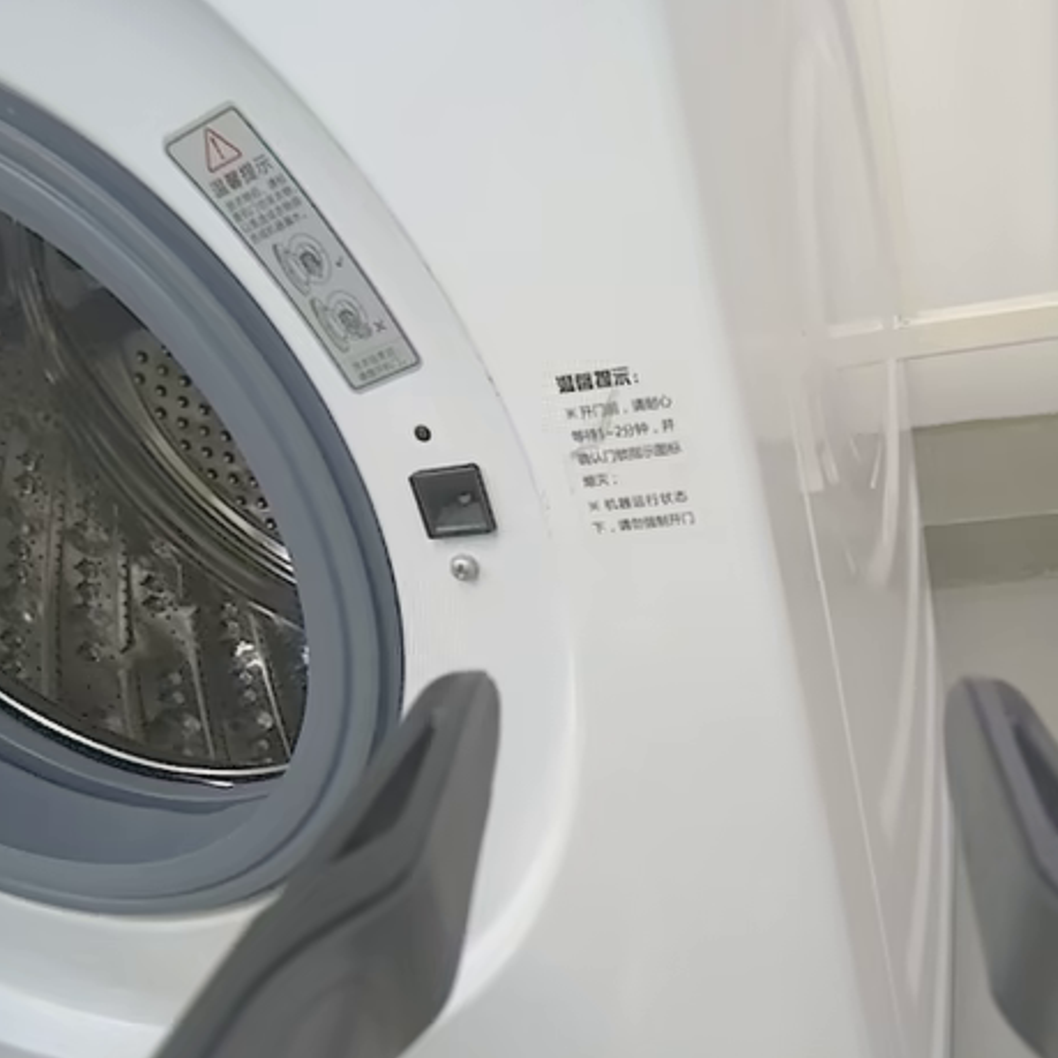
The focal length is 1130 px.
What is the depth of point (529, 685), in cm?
34.9
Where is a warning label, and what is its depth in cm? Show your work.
Location: (222, 153)
Edge pixels: (199, 125), (395, 375)
Apparent span = √((395 − 199)² + (375 − 125)²) = 318 px
Real span ≈ 7.9 cm
Depth = focal length × real span ÷ apparent span = 1130 × 7.9 ÷ 318 = 28.1 cm
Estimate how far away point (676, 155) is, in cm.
24.8
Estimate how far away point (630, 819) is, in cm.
34.2
